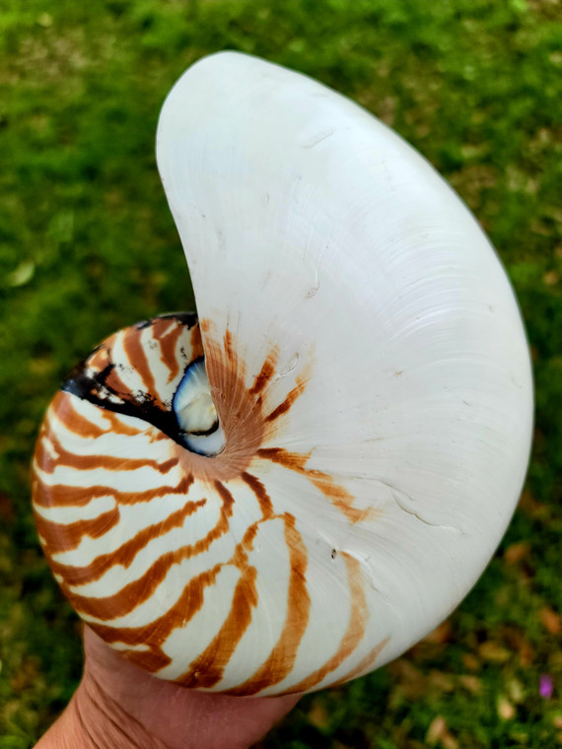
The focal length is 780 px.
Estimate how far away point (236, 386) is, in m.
0.24
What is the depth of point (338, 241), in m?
0.22
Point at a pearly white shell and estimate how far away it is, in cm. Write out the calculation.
Location: (331, 383)
Opposite edges: (316, 83), (341, 679)
Size in pixels = sqrt((341 - 316)^2 + (679 - 83)^2) = 597 px
Physical size: about 17.5 cm
Distance = focal length * physical size / size in pixels = 780 * 17.5 / 597 = 22.9 cm
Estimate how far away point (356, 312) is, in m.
0.22
